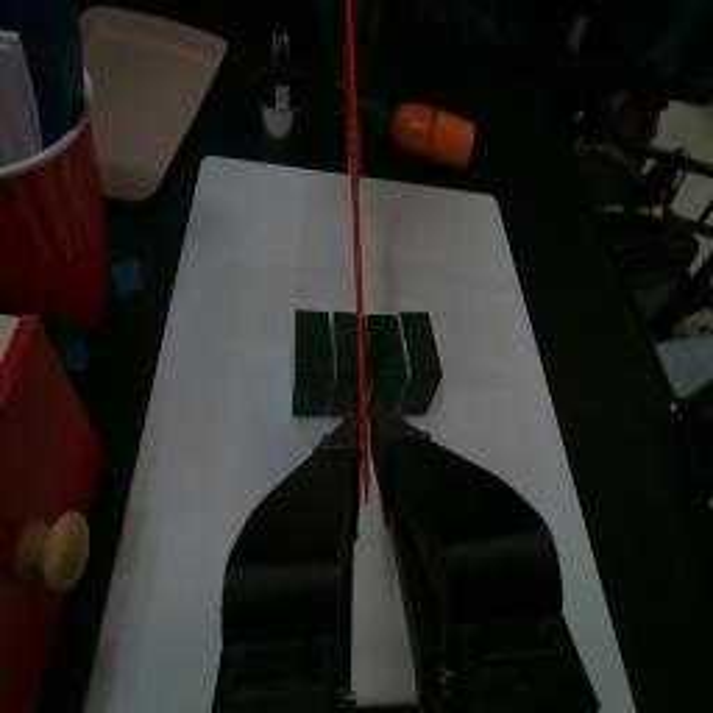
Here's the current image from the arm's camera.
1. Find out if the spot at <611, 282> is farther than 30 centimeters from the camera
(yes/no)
yes
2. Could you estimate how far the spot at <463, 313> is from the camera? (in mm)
Estimated at 324 millimeters.
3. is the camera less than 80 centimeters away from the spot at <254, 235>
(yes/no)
yes
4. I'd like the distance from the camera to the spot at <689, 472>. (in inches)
I'd estimate 11.3 inches.
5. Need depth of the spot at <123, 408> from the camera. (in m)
Approximately 0.249 meters.
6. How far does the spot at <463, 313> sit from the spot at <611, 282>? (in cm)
I'd say 14.9 centimeters.
